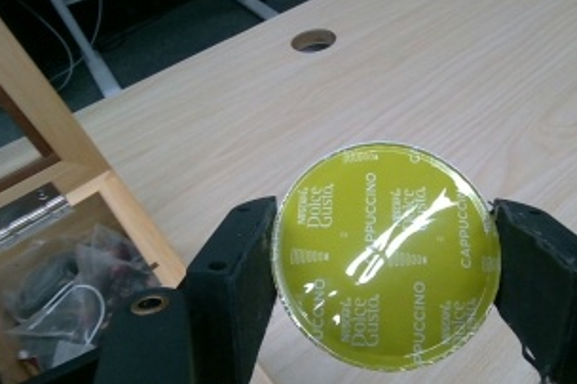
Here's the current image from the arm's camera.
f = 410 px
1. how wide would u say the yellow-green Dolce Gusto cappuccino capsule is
About 1.9 in.
